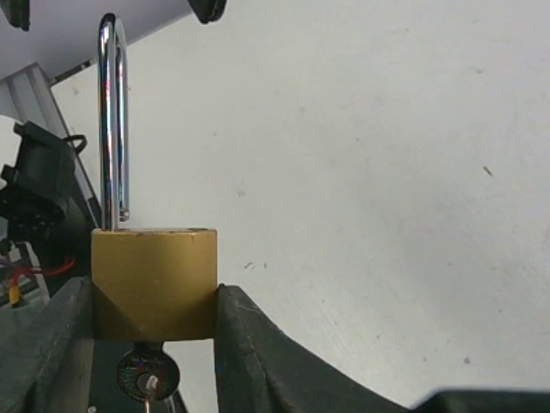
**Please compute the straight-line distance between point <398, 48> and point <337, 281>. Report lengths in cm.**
around 28.8 cm

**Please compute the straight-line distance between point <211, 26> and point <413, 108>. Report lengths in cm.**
around 27.6 cm

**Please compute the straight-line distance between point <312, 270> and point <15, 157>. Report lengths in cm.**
around 28.5 cm

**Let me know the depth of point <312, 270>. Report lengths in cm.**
around 56.5 cm

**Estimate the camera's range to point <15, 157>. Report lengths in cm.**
around 48.5 cm

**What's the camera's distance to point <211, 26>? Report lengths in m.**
around 0.758 m

